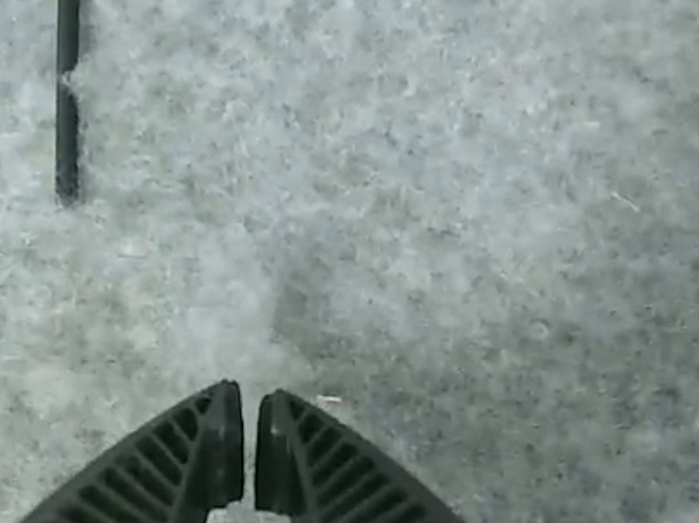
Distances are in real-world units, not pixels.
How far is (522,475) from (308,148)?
0.245 ft

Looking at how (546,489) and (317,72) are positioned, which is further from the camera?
(317,72)

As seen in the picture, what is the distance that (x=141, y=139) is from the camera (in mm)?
159

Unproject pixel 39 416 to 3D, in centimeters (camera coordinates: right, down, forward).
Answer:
(-5.9, 3.0, 14.7)

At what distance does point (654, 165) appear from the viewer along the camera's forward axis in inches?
6.14

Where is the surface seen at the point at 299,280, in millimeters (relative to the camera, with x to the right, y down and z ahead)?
(-10, 4, 152)

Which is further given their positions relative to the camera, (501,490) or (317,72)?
(317,72)

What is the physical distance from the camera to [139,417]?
14.6 centimetres

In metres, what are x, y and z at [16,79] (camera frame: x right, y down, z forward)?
(-0.070, -0.038, 0.163)

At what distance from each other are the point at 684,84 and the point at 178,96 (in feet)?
0.332

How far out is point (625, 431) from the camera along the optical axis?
0.472ft

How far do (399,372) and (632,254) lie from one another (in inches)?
1.96

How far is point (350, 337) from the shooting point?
5.86 inches

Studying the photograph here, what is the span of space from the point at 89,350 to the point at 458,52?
3.73 inches

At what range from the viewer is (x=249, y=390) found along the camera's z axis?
0.147 meters

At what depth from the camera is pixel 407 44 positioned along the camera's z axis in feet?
0.534

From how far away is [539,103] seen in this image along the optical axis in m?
0.159

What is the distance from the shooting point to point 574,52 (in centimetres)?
16.2

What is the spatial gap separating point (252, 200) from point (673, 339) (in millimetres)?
84

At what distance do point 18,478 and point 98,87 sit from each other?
80mm
